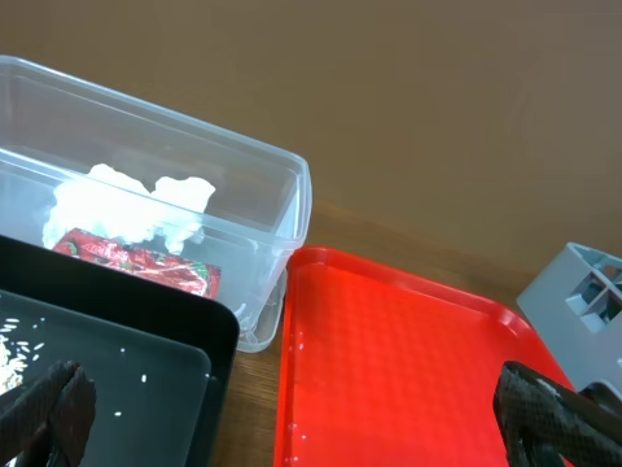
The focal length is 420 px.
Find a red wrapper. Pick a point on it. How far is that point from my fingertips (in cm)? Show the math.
Where the fingertips would meet: pixel (290, 383), depth ≈ 9.5 cm
Red wrapper: pixel (131, 263), depth ≈ 31.4 cm
Ahead = object depth - fingertip depth = 31.4 - 9.5 = 21.9 cm
Right of the fingertips ≈ -12.1 cm
Down from the fingertips ≈ -1.2 cm
Total distance = √(ahead² + right² + down²) = √(21.9² + (-12.1)² + (-1.2)²) = 25.0 cm
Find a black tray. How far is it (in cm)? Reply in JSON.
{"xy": [105, 310], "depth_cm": 30.1}
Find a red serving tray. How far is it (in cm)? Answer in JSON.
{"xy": [399, 343], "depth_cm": 39.9}
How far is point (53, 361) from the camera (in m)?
0.264
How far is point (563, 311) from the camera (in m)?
0.491
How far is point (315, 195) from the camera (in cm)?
62.9
